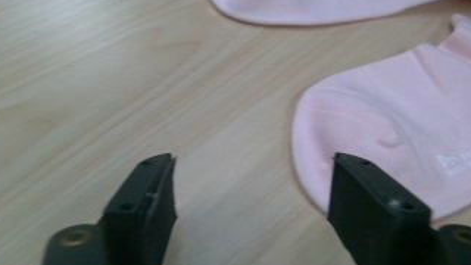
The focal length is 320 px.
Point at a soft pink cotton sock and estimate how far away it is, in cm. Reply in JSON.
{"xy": [427, 111], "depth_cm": 16.3}
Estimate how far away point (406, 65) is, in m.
0.177
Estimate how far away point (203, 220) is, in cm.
12.6
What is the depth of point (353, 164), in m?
0.089
